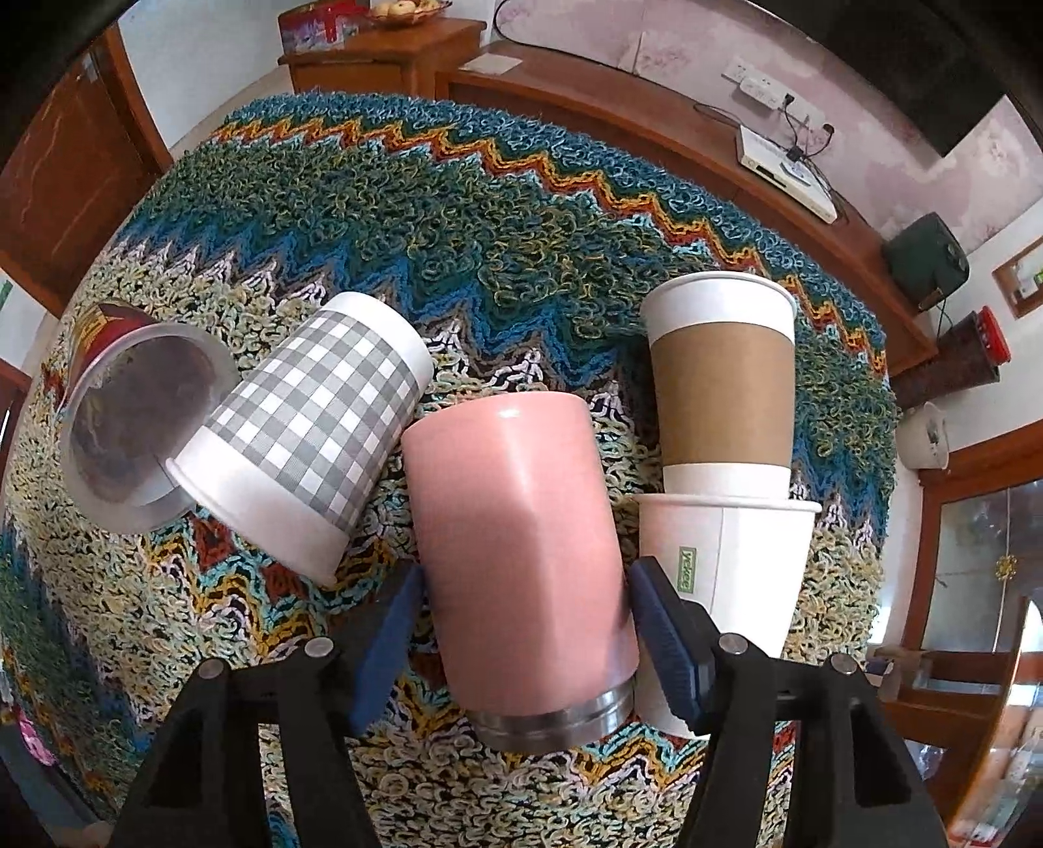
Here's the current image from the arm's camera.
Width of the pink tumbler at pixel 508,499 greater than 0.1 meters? Nope
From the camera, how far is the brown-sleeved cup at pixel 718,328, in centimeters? 12.5 centimeters
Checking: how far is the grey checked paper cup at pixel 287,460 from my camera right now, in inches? 3.8 inches
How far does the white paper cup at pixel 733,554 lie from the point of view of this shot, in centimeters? 10.5 centimeters
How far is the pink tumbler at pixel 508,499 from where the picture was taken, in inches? 3.9 inches
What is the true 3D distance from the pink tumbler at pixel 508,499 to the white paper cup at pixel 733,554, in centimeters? 6.8 centimeters
